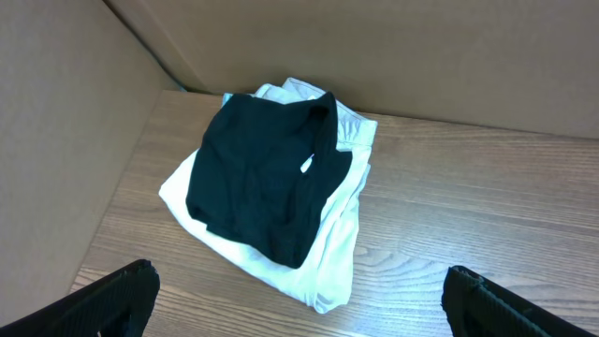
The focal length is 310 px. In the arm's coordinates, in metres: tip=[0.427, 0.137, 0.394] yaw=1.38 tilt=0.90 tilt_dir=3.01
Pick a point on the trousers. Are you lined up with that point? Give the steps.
Trousers: pixel (328, 267)
Spot straight below the gripper: (320, 303)
Gap right in the picture ≈ 0.012 m
Gap up in the picture ≈ 0.048 m
Picture right, in the arm's axes = (cos(yaw), sin(yaw)) = (cos(1.38), sin(1.38)) = (0.190, 0.982)
Picture up, in the arm's axes = (-sin(yaw), cos(yaw)) = (-0.982, 0.190)
Move = gap right × picture right + gap up × picture up = 0.012 × (0.190, 0.982) + 0.048 × (-0.982, 0.190) = (-0.045, 0.021) m
New position = tip + move = (0.427, 0.137) + (-0.045, 0.021) = (0.382, 0.158) m
Distance to move = √((-0.045)² + 0.021²) = 0.050 m
Lined up (within 0.02 m)? 0.050 ≥ 0.02, so no
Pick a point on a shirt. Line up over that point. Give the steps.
Shirt: pixel (262, 178)
Spot straight below the gripper: (320, 303)
Gap right in the picture ≈ -0.075 m
Gap up in the picture ≈ 0.159 m
Picture right, in the arm's axes = (cos(yaw), sin(yaw)) = (cos(1.38), sin(1.38)) = (0.190, 0.982)
Picture up, in the arm's axes = (-sin(yaw), cos(yaw)) = (-0.982, 0.190)
Move = gap right × picture right + gap up × picture up = -0.075 × (0.190, 0.982) + 0.159 × (-0.982, 0.190) = (-0.170, -0.043) m
New position = tip + move = (0.427, 0.137) + (-0.170, -0.043) = (0.257, 0.094) m
Distance to move = √((-0.170)² + (-0.043)²) = 0.175 m
Lined up before the move (within 0.02 m)? 0.175 ≥ 0.02, so no
